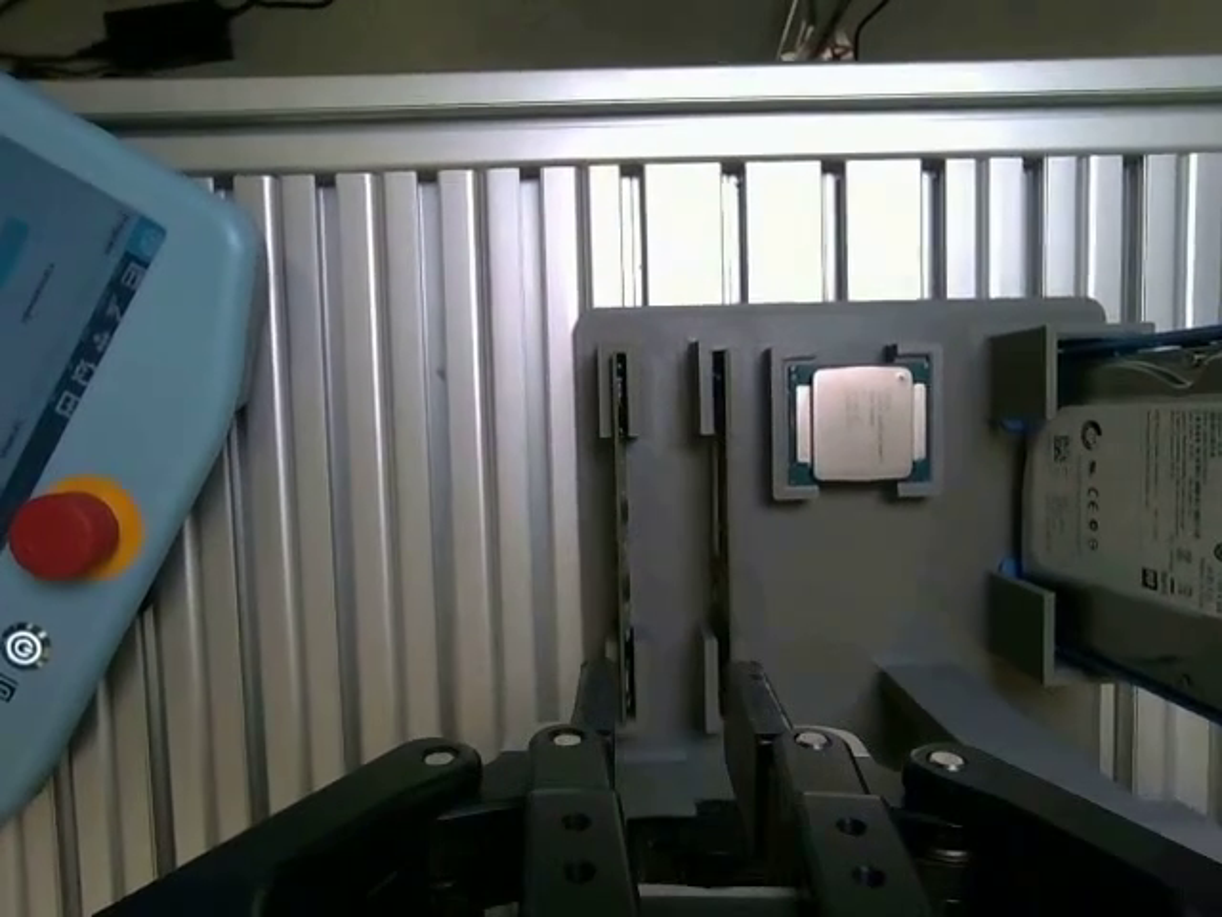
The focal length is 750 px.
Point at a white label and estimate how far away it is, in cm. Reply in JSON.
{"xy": [1121, 520], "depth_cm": 23.6}
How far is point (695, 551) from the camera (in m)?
0.30
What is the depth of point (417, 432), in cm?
30.3
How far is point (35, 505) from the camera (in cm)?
24.5
